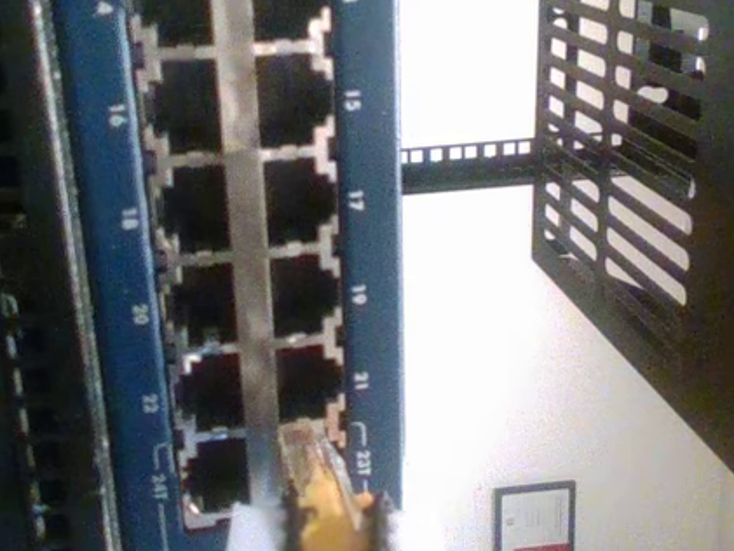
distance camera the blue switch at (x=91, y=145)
0.14 m

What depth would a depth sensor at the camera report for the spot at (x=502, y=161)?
0.94 m

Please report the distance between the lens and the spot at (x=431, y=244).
3.21 m

